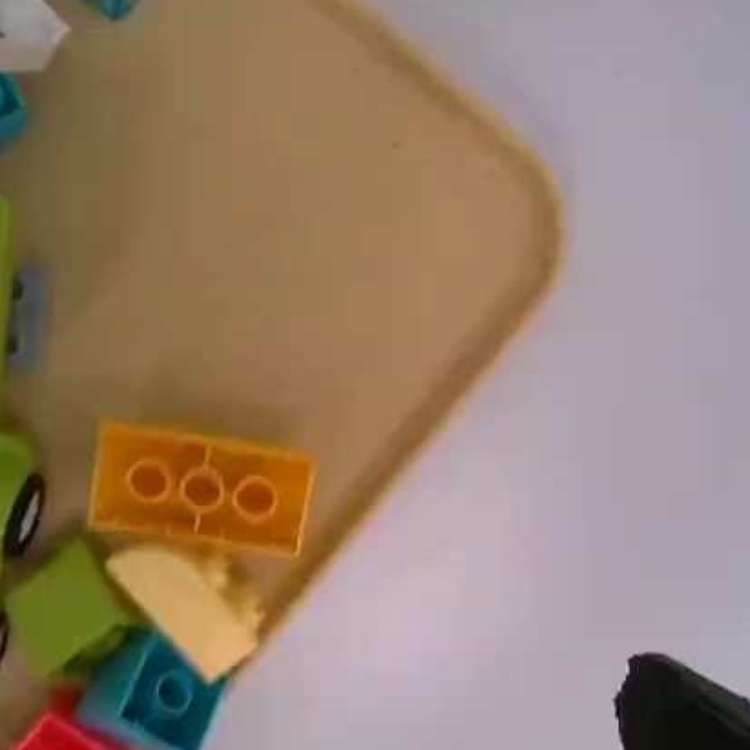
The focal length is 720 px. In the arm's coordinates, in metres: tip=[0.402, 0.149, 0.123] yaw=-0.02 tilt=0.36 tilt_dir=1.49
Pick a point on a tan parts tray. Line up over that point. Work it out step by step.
Tan parts tray: pixel (407, 103)
Where the gripper would land: (269, 513)
Gap right in the image: about 0.045 m
Gap up in the image: about 0.127 m
Image right, in the arm's axes = (cos(yaw), sin(yaw)) = (cos(-0.02), sin(-0.02)) = (1.000, -0.020)
Image up, in the arm's axes = (-sin(yaw), cos(yaw)) = (0.020, 1.000)
Move = gap right * image right + gap up * image up = 0.045 * (1.000, -0.020) + 0.127 * (0.020, 1.000) = (0.048, 0.126) m
Target = tip + move = (0.402, 0.149) + (0.048, 0.126) = (0.450, 0.275) m
Length of the move = sqrt(0.048^2 + 0.126^2) = 0.135 m
Lined up before the move (within 0.02 m)? 0.135 >= 0.02, so no
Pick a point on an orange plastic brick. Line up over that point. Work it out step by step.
Orange plastic brick: pixel (203, 489)
Where the gripper would land: (269, 513)
Gap right in the image: about -0.019 m
Gap up in the image: about 0.008 m
Image right, in the arm's axes = (cos(yaw), sin(yaw)) = (cos(-0.02), sin(-0.02)) = (1.000, -0.020)
Image up, in the arm's axes = (-sin(yaw), cos(yaw)) = (0.020, 1.000)
Move = gap right * image right + gap up * image up = -0.019 * (1.000, -0.020) + 0.008 * (0.020, 1.000) = (-0.019, 0.008) m
Target = tip + move = (0.402, 0.149) + (-0.019, 0.008) = (0.383, 0.157) m
Length of the move = sqrt((-0.019)^2 + 0.008^2) = 0.021 m
Lined up before the move (within 0.02 m)? 0.021 >= 0.02, so no
